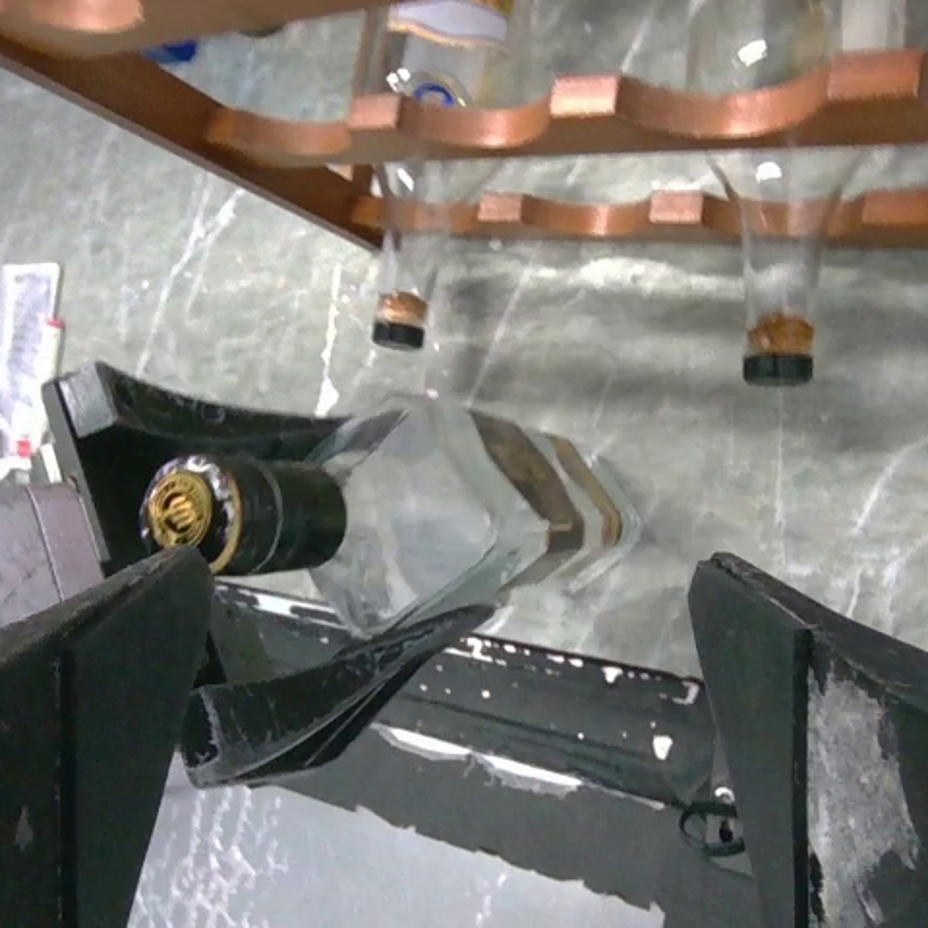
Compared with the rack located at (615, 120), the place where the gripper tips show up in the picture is lower.
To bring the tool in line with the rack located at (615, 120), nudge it right.
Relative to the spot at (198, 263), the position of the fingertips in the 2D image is lower.
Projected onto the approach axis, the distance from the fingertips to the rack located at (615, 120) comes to 201 millimeters.
